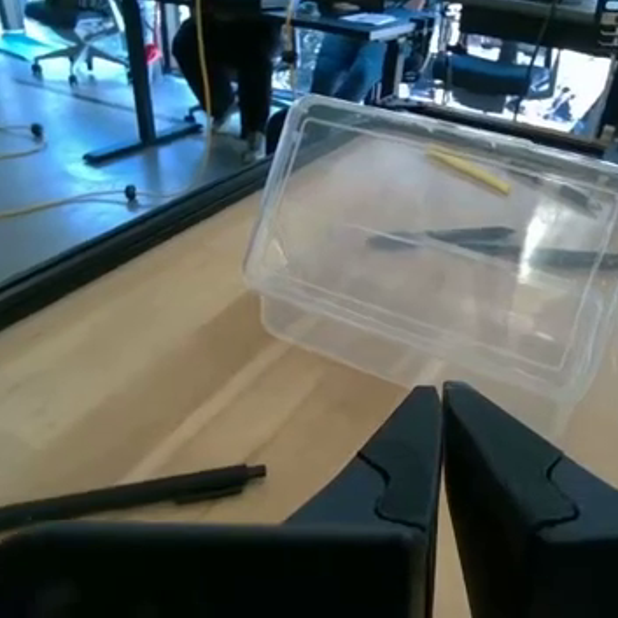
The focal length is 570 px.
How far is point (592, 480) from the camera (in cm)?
6.6
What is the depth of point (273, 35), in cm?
231.1
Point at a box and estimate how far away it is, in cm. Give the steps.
Location: (447, 251)
Endpoints: (261, 192), (613, 310)
Span in the image = sqrt((613 - 261)**2 + (310 - 192)**2) = 371 px
Real span ~ 18.6 cm
Depth = focal length * real span / span in the image = 570 * 18.6 / 371 = 28.6 cm
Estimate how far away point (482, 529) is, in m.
0.076
